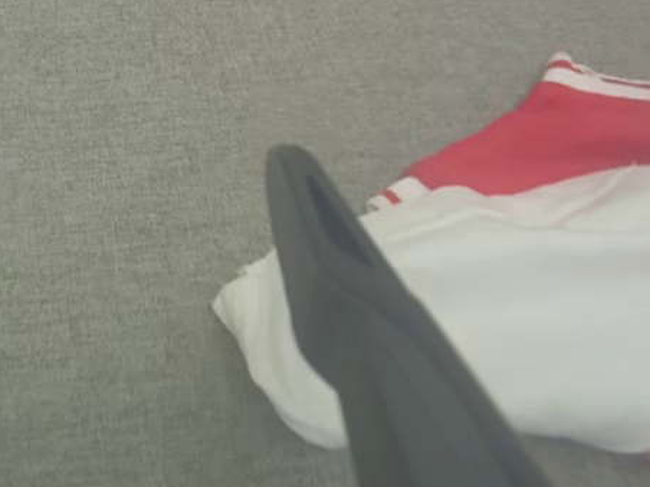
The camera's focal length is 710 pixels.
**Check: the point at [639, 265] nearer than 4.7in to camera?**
no

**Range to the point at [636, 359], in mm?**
187mm

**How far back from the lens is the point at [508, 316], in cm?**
19.1cm

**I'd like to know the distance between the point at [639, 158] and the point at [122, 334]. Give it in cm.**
16.5cm

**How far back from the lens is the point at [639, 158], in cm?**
24.0cm

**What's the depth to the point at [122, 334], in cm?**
18.0cm

